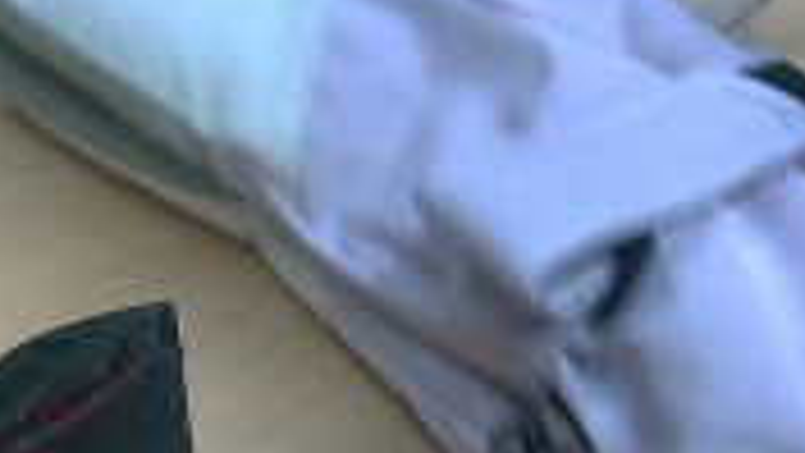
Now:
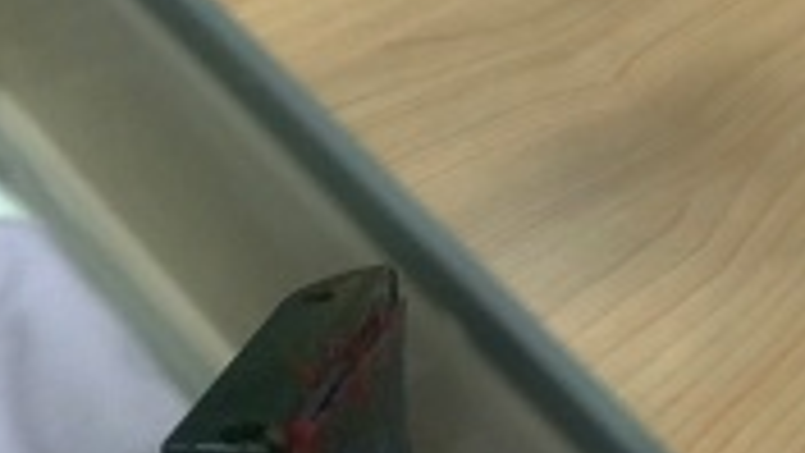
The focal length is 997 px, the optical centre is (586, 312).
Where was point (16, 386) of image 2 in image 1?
out of view
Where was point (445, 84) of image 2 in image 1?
out of view
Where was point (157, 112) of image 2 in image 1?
out of view
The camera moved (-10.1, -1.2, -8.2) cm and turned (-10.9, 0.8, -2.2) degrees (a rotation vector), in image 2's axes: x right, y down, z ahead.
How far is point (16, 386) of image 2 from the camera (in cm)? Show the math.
Same point in image 1: out of view, so can't triangulate
Depth ~ 14.1 cm
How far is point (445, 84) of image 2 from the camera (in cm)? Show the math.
Same point in image 1: out of view, so can't triangulate
Depth ~ 29.5 cm
